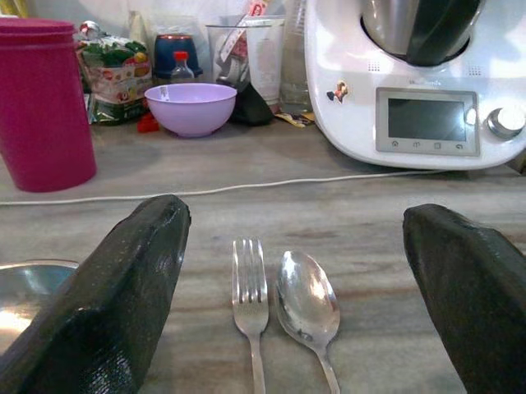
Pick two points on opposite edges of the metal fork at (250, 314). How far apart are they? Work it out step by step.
Actual size ~ 2.2 cm
Edge pixels: (233, 316), (268, 314)
Size in the image = sqrt((268 - 233)**2 + (316 - 314)**2) = 35 px
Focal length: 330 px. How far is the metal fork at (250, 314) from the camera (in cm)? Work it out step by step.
Distance from the camera = focal length * actual size / size in the image = 330 * 2.2 / 35 = 20.7 cm
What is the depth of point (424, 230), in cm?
9.1
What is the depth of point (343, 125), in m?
0.401
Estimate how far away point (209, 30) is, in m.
0.595
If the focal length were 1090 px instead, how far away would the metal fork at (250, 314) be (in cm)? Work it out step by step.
Distance from the camera = focal length * actual size / size in the image = 1090 * 2.2 / 35 = 68.5 cm
